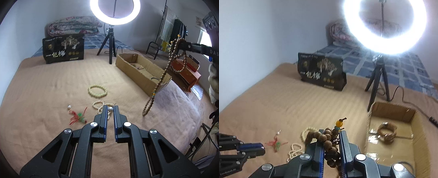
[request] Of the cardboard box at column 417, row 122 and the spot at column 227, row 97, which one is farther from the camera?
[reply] The spot at column 227, row 97 is more distant.
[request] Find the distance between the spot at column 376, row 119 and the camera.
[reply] Maybe 38.8cm.
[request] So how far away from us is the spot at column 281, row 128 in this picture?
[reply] That's 37.3cm.
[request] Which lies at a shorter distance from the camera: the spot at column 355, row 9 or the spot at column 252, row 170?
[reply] It's the spot at column 252, row 170.
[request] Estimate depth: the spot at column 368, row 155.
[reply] That's 28.2cm.
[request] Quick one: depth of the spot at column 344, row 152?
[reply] Estimated at 8.1cm.
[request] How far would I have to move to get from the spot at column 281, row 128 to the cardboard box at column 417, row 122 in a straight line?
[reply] About 44.6cm, straight-line.
